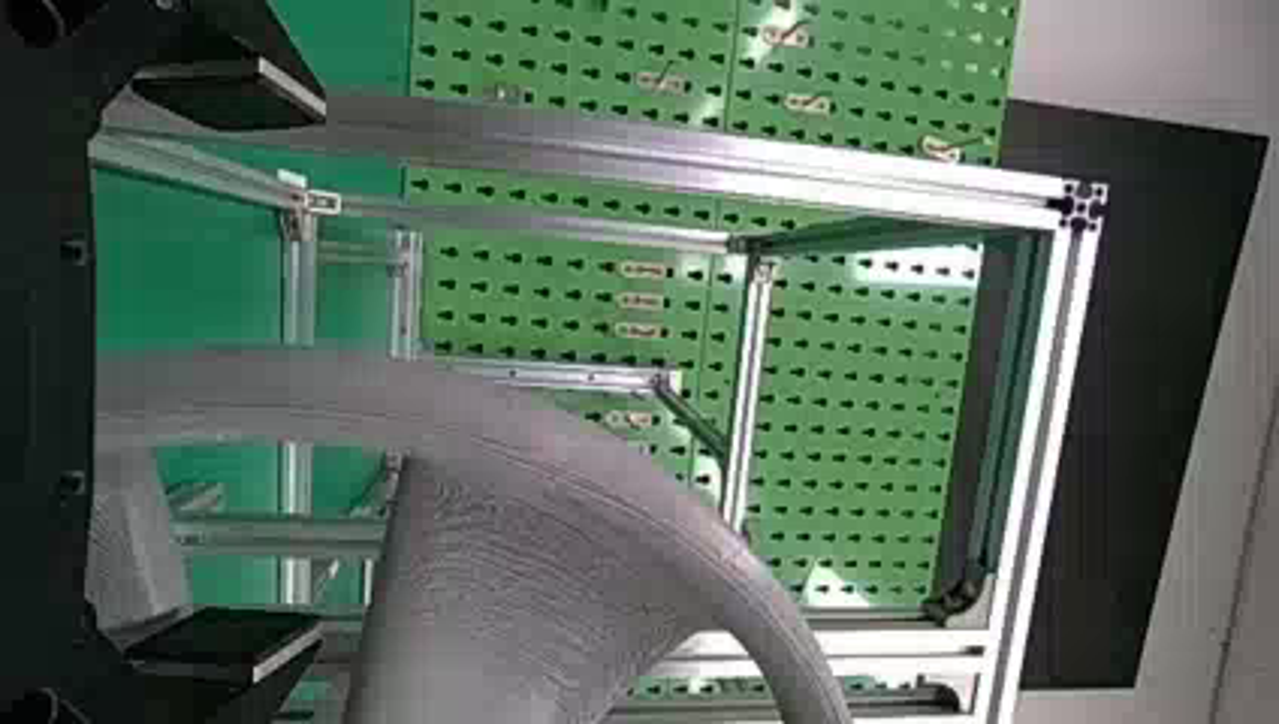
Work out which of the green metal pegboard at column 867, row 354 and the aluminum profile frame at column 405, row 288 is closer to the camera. That's the aluminum profile frame.
